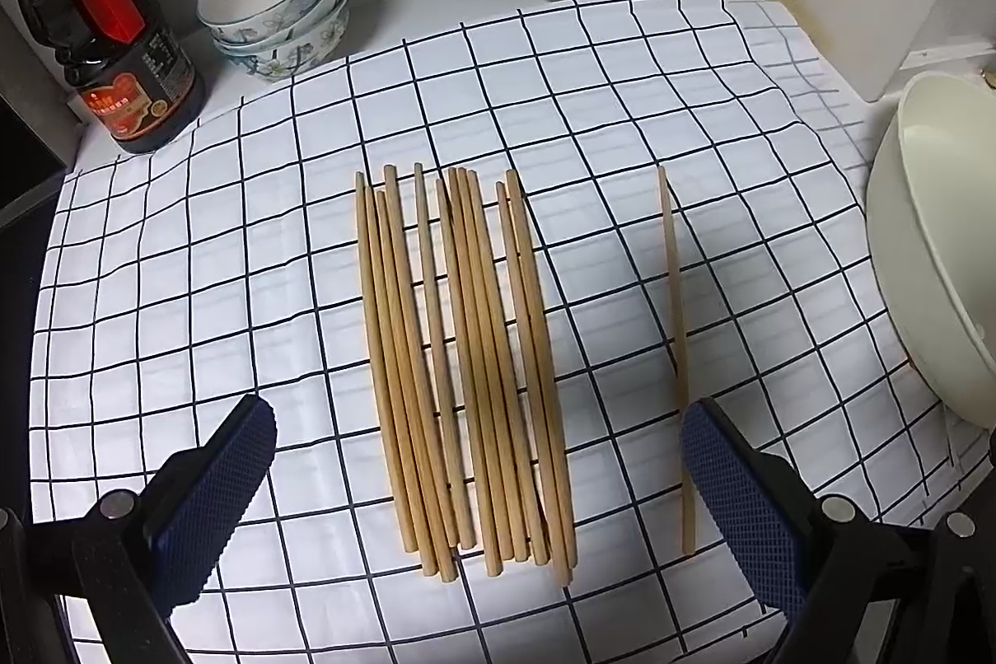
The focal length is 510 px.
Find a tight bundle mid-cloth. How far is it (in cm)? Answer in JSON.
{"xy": [521, 493], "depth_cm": 23.6}
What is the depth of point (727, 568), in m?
0.20
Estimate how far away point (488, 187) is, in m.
0.32
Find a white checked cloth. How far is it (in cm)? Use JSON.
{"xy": [201, 270], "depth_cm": 31.2}
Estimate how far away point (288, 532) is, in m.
0.23
